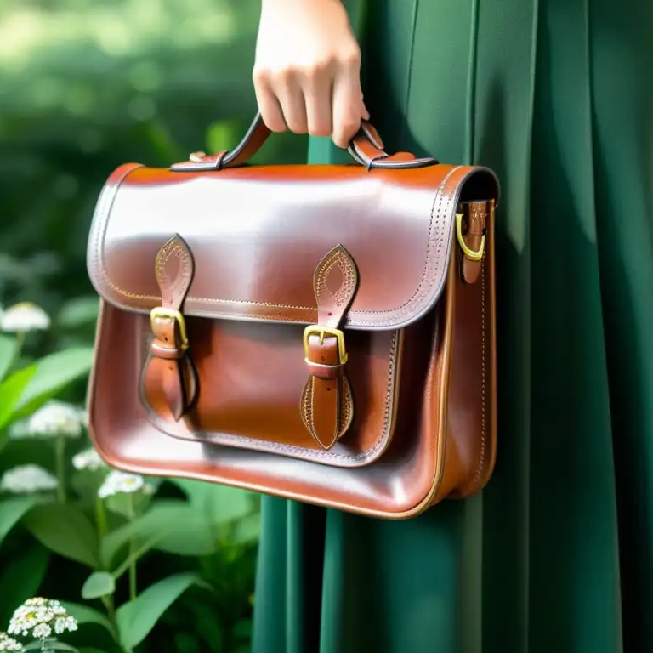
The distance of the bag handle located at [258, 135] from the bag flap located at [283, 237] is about 96 mm.
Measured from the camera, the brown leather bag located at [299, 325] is 940 mm away.
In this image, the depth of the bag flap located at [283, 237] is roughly 930 mm.
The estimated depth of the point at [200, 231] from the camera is 976 mm.
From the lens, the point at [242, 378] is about 969 mm away.
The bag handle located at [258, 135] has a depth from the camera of 976 mm.
